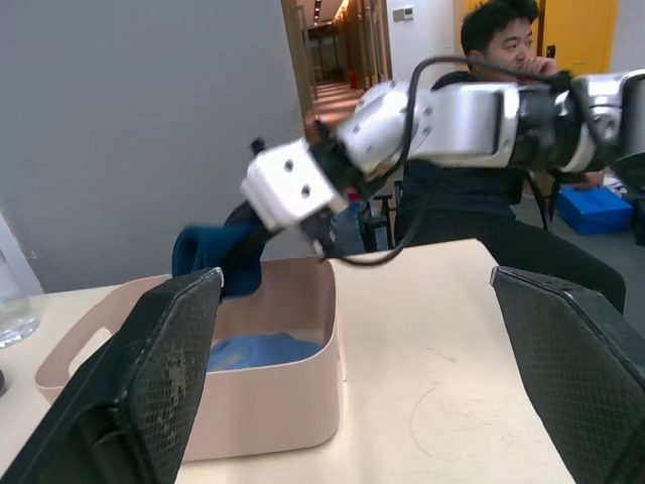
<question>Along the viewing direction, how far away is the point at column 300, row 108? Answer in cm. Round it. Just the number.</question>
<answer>65</answer>
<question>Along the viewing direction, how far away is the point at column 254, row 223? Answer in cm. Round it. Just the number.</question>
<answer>30</answer>
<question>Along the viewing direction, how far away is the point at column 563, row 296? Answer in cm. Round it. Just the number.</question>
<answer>7</answer>
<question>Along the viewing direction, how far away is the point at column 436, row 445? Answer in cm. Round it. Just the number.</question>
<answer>30</answer>
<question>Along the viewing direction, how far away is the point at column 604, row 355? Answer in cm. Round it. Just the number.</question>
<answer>6</answer>
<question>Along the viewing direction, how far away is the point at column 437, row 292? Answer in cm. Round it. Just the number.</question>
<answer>48</answer>
